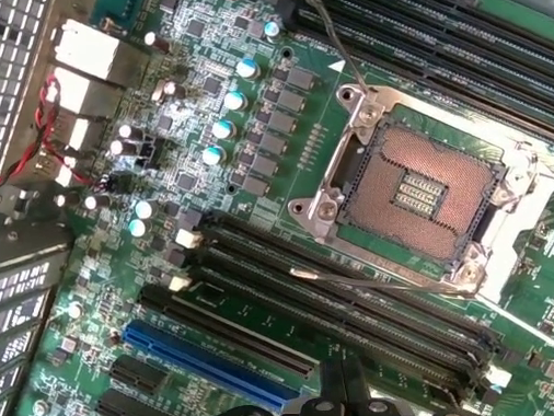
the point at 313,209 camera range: 196 millimetres.
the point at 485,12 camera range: 177 millimetres.
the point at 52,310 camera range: 227 millimetres.
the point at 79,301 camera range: 224 millimetres.
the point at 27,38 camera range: 168 millimetres.
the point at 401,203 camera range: 192 millimetres.
